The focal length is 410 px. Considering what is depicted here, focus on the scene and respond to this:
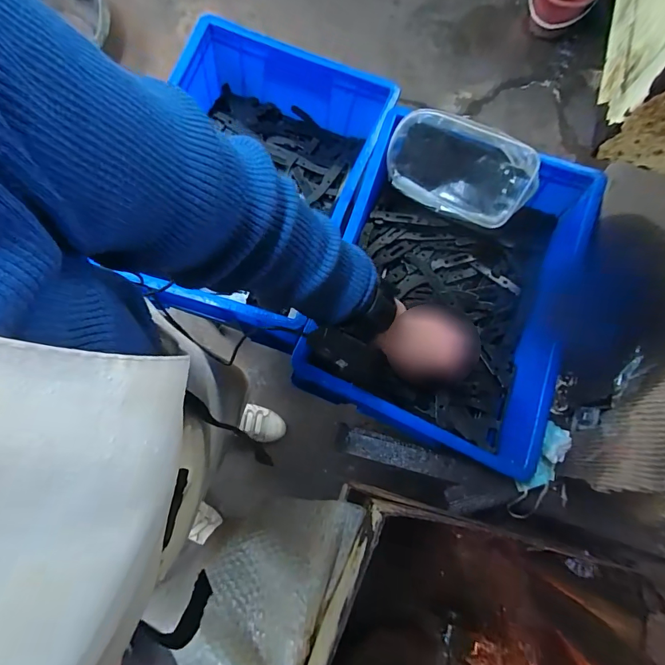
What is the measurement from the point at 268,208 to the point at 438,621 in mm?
478

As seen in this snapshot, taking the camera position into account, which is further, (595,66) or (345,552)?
(595,66)

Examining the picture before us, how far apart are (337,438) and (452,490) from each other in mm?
154

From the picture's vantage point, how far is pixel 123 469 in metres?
0.169

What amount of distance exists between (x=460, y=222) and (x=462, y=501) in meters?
0.382

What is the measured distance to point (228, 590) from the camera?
49.9 cm

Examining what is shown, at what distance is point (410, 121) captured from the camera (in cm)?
55.7

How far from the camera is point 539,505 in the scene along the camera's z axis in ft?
1.684

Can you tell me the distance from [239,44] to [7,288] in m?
0.619

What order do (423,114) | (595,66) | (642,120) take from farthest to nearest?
(595,66)
(423,114)
(642,120)

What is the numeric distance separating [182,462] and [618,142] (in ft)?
1.151

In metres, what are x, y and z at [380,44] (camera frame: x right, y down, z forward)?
(0.195, -1.191, 1.721)

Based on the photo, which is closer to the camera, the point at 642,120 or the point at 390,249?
the point at 642,120

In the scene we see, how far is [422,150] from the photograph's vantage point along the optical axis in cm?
57.9

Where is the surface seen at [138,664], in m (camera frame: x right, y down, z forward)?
(-0.508, 0.868, 1.043)

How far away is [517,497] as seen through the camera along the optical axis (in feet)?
1.689

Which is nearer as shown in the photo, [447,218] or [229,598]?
[229,598]

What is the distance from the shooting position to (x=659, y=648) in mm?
301

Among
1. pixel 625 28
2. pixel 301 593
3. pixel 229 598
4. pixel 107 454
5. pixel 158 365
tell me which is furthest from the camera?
pixel 229 598

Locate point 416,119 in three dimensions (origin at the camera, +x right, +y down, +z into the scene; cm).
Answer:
(11.2, -28.3, 55.4)

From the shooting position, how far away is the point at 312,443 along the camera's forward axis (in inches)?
46.78

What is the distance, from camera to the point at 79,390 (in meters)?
0.153

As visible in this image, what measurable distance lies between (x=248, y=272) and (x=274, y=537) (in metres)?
0.371
